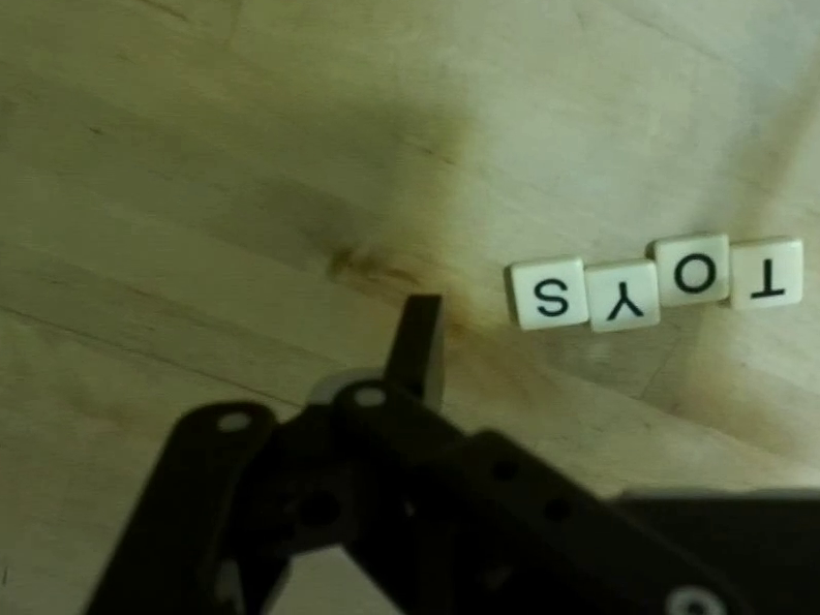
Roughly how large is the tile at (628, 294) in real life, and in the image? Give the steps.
True size ≈ 1.8 cm
Edges: (588, 300), (658, 291)
Size in the image = √((658 − 588)² + (300 − 291)²) = 71 px
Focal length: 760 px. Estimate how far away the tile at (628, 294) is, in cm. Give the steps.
Distance from the camera = focal length × true size / size in the image = 760 × 1.8 / 71 = 19.3 cm
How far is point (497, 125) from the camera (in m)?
0.18
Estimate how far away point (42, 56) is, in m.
0.17
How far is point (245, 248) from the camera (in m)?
0.20
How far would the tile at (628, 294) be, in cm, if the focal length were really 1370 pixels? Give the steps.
Distance from the camera = focal length × true size / size in the image = 1370 × 1.8 / 71 = 34.7 cm
